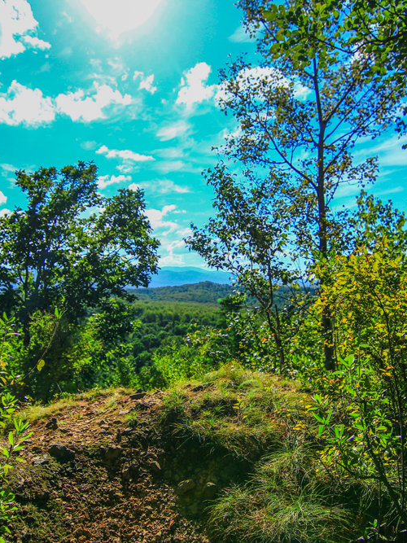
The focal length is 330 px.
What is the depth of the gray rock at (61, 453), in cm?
386.5
